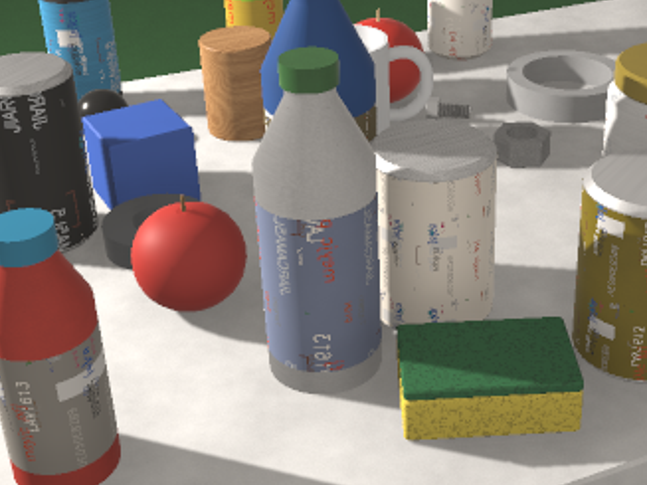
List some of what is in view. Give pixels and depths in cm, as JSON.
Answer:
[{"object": "bottle", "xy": [46, 359], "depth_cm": 50.7}, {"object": "nut", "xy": [521, 145], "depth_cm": 80.9}, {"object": "can", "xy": [646, 264], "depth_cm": 55.2}]

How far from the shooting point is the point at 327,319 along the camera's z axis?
0.578 m

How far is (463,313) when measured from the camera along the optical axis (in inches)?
24.85

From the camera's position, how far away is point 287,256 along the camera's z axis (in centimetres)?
56.2

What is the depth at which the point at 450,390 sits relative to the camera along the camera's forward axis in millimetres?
549

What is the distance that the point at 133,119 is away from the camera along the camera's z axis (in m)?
0.781

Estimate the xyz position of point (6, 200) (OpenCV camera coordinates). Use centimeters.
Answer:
(-20.2, -2.7, 72.0)

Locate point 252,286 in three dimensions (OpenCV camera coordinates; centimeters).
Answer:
(-4.4, 2.7, 69.9)

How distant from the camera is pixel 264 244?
1.880 feet

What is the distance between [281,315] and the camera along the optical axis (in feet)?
1.922

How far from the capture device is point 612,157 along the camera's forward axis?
1.927ft
